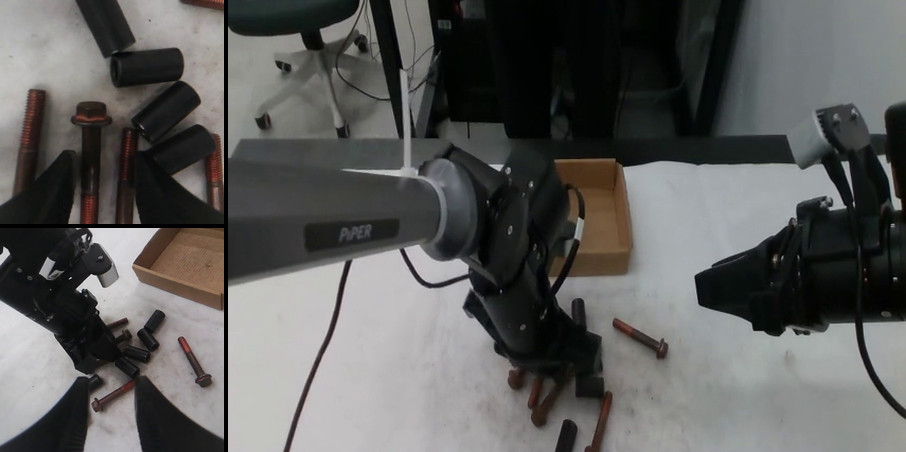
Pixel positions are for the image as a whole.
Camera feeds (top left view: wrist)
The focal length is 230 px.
Operator: Actual length of the matt black cylindrical sleeves at (147, 67), please. No need to be exact. Reply in plain English.
Robot: 0.03 metres end to end.
